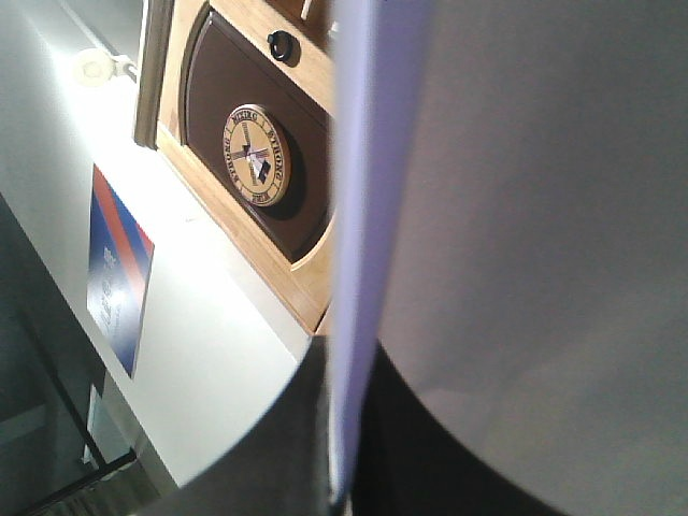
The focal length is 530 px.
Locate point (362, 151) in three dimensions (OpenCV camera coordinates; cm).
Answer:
(0.7, -3.4, 19.9)

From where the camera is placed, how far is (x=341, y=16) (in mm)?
81

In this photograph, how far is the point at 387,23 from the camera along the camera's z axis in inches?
4.04

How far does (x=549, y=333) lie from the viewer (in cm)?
55.1

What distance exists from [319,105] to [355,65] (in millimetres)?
801

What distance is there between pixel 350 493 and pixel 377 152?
14.9cm

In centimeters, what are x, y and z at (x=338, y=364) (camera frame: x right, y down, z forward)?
(-0.1, 2.4, 10.3)

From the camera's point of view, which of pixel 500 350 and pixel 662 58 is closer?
pixel 662 58

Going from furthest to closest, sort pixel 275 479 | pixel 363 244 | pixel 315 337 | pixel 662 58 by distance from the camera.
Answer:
pixel 662 58, pixel 363 244, pixel 315 337, pixel 275 479

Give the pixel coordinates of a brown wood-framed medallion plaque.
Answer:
(220, 102)

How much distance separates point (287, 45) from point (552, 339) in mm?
609

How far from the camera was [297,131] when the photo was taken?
0.909 meters

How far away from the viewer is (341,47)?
91 millimetres

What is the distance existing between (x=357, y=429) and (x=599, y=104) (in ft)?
1.324

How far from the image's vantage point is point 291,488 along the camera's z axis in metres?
0.063

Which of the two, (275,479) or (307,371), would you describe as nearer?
(275,479)

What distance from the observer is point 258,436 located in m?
0.077

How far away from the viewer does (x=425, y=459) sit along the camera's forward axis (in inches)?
2.80

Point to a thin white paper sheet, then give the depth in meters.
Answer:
[357, 215], 0.085 meters
